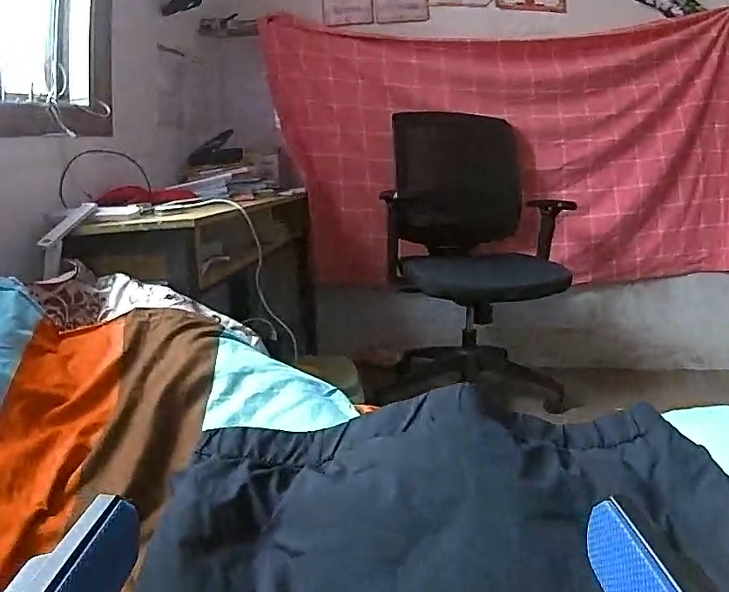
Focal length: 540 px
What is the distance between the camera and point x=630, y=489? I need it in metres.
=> I'd estimate 0.364 m.
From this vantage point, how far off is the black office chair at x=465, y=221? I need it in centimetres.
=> About 177.2 cm from the camera.
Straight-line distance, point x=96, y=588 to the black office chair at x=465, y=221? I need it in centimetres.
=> It's about 176.3 cm.
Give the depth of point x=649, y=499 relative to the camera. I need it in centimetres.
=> I'd estimate 37.1 cm.
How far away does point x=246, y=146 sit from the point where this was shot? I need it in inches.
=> 76.7 in, roughly.
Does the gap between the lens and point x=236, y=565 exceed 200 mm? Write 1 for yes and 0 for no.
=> 1
